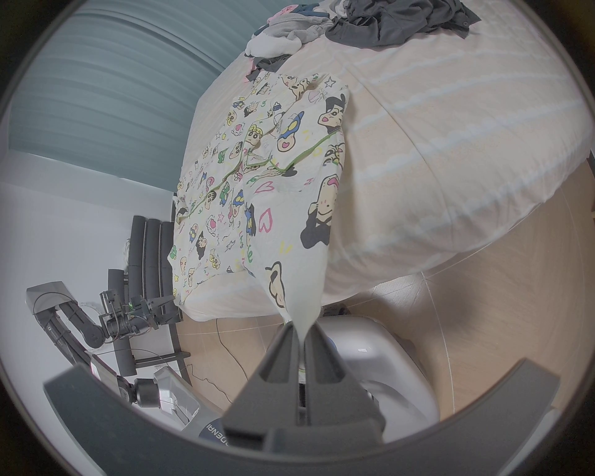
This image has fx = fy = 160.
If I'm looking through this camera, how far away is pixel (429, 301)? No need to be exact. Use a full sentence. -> From the lens, pixel (429, 301) is about 406 millimetres away.
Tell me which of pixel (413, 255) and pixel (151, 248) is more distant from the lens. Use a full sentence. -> When pixel (413, 255) and pixel (151, 248) are compared by camera distance, the farther is pixel (151, 248).
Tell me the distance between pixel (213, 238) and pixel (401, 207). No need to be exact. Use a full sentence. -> From pixel (213, 238) to pixel (401, 207) it is 326 millimetres.
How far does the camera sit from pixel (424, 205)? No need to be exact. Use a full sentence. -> The distance from the camera to pixel (424, 205) is 135 millimetres.
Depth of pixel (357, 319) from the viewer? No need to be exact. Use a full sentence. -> The depth at pixel (357, 319) is 350 millimetres.
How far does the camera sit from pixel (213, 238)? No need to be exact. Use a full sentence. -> From where the picture was taken, pixel (213, 238) is about 309 millimetres away.
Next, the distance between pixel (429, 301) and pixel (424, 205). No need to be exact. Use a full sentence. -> From pixel (429, 301) to pixel (424, 205) it is 467 millimetres.
